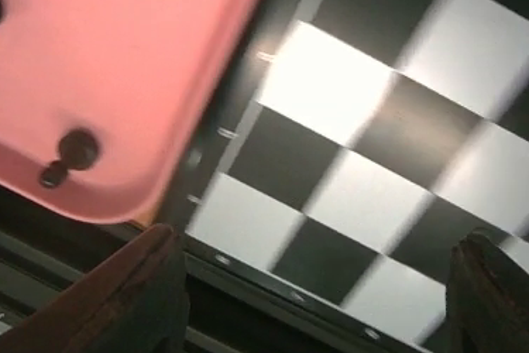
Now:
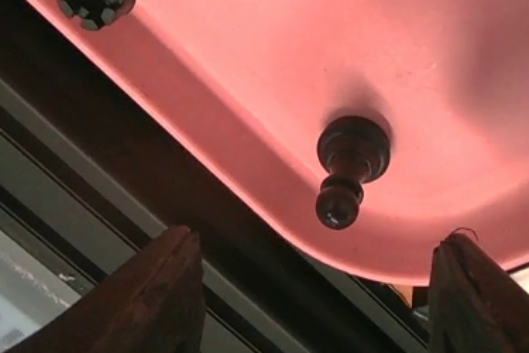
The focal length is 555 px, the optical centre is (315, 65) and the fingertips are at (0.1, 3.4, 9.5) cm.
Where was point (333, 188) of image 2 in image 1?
[50, 168]
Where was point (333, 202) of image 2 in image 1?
[48, 174]
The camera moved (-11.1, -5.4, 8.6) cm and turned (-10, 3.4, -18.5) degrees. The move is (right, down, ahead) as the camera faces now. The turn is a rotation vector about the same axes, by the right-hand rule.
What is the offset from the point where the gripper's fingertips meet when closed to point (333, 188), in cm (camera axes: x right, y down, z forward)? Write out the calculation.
Same point in image 1: (50, 168)
Lens distortion: small
Corrected for the turn = (50, 168) rotated by (10, -3.4, 18.5) degrees = (6, -23)
Shift in x = 6 - 333 = -327 px
Pixels from centre = 6 - 315 = -309 px
Depth = (focal length · move right - pixels from centre · move ahead) / shift = (555 · (-11.1) - (-309) · 8.6) / (-327) = (-6160.5 - (-2657.4)) / (-327) = -3503.1 / (-327) = 10.7 cm
Right of the camera = (x - centre x) · depth / focal length = (333 - 315) · 10.7 / 555 = 0.3 cm
Down from the camera = (y - centre y) · depth / focal length = (188 - 65) · 10.7 / 555 = 2.4 cm
From the fingertips = (right, down, depth) - fingertips = (0.3, 2.4, 10.7) - (0.1, 3.4, 9.5) = (0.2, -1.0, 1.2) cm
Between the fingers? maybe
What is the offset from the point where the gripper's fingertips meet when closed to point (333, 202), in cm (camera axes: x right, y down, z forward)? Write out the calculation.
Same point in image 1: (48, 174)
Lens distortion: small
Corrected for the turn = (48, 174) rotated by (10, -3.4, 18.5) degrees = (2, -18)
Shift in x = 2 - 333 = -331 px
Pixels from centre = 2 - 315 = -313 px
Depth = (focal length · move right - pixels from centre · move ahead) / shift = (555 · (-11.1) - (-313) · 8.6) / (-331) = (-6160.5 - (-2691.8)) / (-331) = -3468.7 / (-331) = 10.5 cm
Right of the camera = (x - centre x) · depth / focal length = (333 - 315) · 10.5 / 555 = 0.3 cm
Down from the camera = (y - centre y) · depth / focal length = (202 - 65) · 10.5 / 555 = 2.6 cm
From the fingertips = (right, down, depth) - fingertips = (0.3, 2.6, 10.5) - (0.1, 3.4, 9.5) = (0.2, -0.8, 1.0) cm
Between the fingers? maybe
